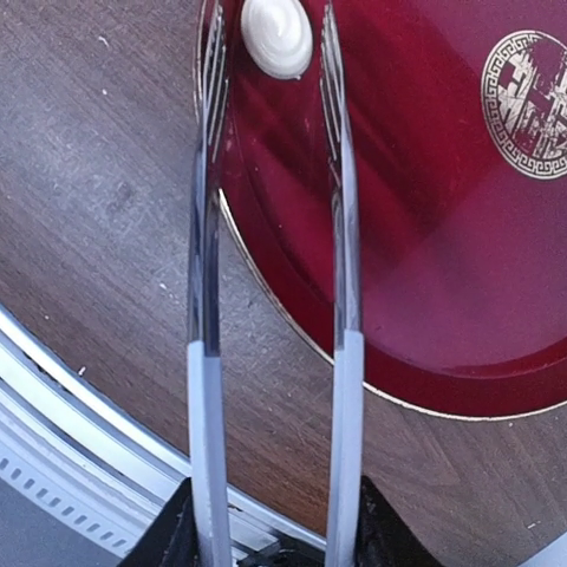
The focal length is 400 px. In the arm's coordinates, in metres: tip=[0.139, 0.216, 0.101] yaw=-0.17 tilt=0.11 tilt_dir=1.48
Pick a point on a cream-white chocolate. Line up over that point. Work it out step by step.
Cream-white chocolate: at (277, 36)
Where the gripper would land: (277, 338)
Error right in the image ≈ 0.003 m
Error up in the image ≈ 0.126 m
Image right, in the arm's axes = (cos(yaw), sin(yaw)) = (cos(-0.17), sin(-0.17)) = (0.986, -0.169)
Image up, in the arm's axes = (-sin(yaw), cos(yaw)) = (0.169, 0.986)
Move = error right × image right + error up × image up = 0.003 × (0.986, -0.169) + 0.126 × (0.169, 0.986) = (0.024, 0.124) m
Goal = tip + move = (0.139, 0.216) + (0.024, 0.124) = (0.163, 0.340) m
Length of the move = √(0.024² + 0.124²) = 0.126 m
Lined up already (within 0.02 m)? 0.126 ≥ 0.02, so no
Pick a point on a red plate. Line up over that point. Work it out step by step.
Red plate: at (454, 236)
Where the gripper would land: (277, 338)
Error right in the image ≈ 0.079 m
Error up in the image ≈ 0.048 m
Image right, in the arm's axes = (cos(yaw), sin(yaw)) = (cos(-0.17), sin(-0.17)) = (0.986, -0.169)
Image up, in the arm's axes = (-sin(yaw), cos(yaw)) = (0.169, 0.986)
Move = error right × image right + error up × image up = 0.079 × (0.986, -0.169) + 0.048 × (0.169, 0.986) = (0.086, 0.034) m
Goal = tip + move = (0.139, 0.216) + (0.086, 0.034) = (0.225, 0.250) m
Length of the move = √(0.086² + 0.034²) = 0.092 m
Lined up already (within 0.02 m)? 0.092 ≥ 0.02, so no
